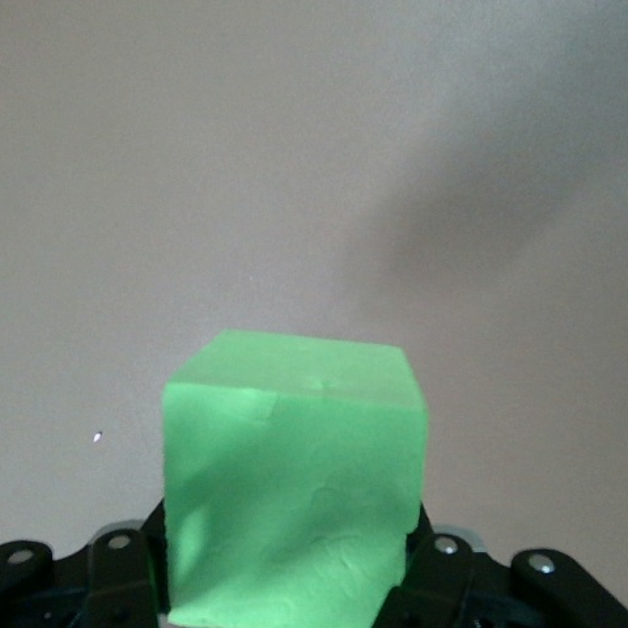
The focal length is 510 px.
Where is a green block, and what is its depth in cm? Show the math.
Position in the image: (296, 435)
Edges: (165, 479), (421, 479)
Apparent size = 421 - 165 = 256 px
Actual size: about 6.0 cm
Distance = focal length * actual size / apparent size = 510 * 6.0 / 256 = 12.0 cm
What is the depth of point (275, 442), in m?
0.115
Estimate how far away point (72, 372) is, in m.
0.364
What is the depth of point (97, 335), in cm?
35.6
